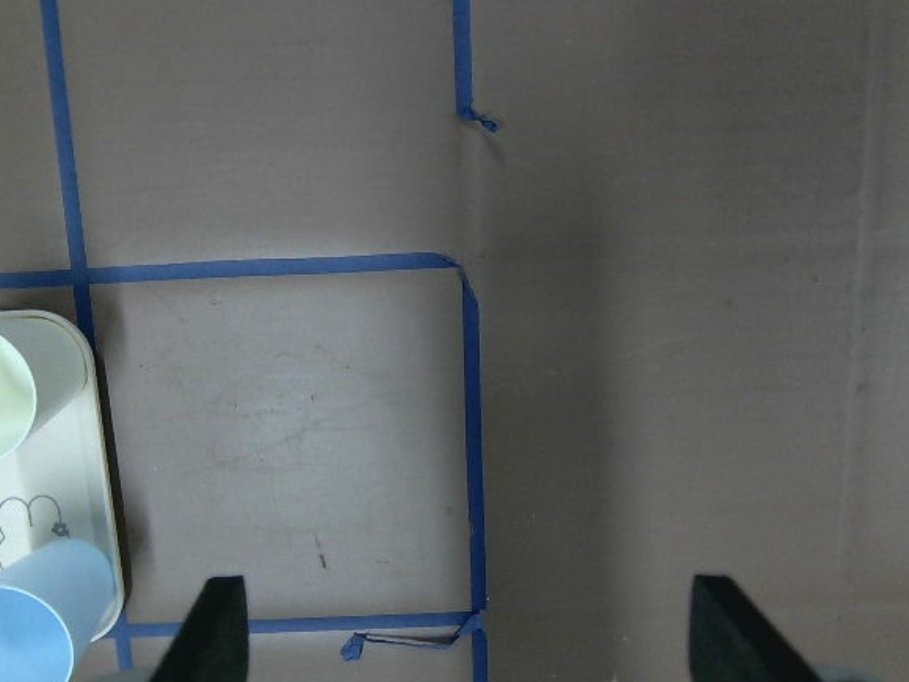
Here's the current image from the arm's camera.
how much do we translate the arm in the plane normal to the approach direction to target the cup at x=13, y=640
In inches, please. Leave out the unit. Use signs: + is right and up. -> (-10.4, -6.5)
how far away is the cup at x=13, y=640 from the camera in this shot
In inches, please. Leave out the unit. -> 17.5
